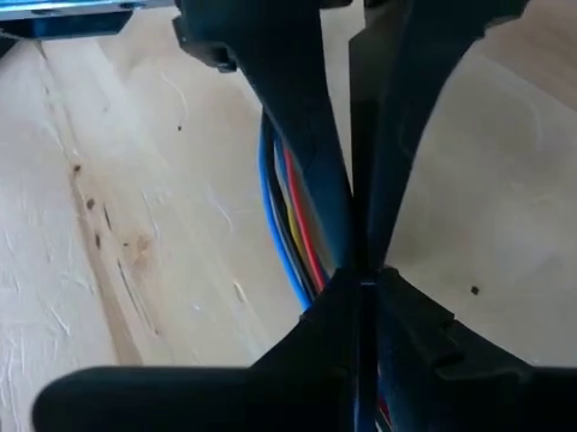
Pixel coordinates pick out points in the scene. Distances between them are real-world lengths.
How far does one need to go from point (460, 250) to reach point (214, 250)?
0.296ft

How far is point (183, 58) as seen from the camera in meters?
0.217

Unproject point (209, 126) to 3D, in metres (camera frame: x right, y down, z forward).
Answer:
(-0.036, -0.042, 0.186)

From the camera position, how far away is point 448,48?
0.089 meters

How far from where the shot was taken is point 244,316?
0.137m

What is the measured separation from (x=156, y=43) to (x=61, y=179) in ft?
0.306

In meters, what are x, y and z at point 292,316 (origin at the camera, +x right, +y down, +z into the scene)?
(0.002, 0.034, 0.131)

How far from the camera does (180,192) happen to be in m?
0.173

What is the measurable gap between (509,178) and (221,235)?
0.353 feet

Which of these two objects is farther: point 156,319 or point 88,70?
point 88,70

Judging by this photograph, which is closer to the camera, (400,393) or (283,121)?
(400,393)

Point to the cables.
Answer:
[292,228]

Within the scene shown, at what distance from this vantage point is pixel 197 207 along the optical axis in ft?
0.546

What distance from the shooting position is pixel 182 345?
0.460ft

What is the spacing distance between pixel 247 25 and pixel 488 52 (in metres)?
0.118

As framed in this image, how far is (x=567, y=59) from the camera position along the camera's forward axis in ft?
0.461

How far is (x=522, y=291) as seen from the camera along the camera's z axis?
0.111 m

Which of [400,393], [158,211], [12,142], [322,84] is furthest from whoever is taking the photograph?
[12,142]
